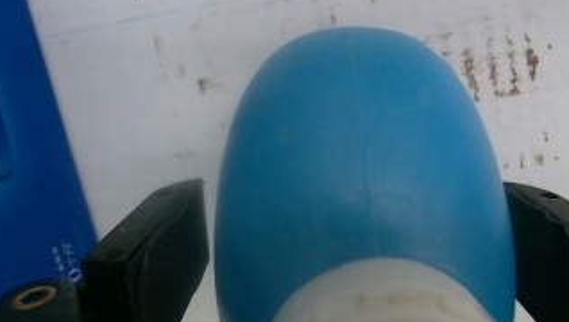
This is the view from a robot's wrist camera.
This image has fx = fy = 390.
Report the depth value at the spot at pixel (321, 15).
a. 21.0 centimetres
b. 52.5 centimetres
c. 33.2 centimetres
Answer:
a.
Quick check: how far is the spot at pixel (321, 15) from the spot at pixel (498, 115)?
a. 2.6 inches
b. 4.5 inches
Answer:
b.
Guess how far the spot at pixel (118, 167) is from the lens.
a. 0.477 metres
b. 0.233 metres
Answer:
b.
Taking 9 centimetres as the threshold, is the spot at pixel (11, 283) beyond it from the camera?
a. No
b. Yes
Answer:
b.
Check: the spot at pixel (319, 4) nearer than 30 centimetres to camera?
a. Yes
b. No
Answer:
a.
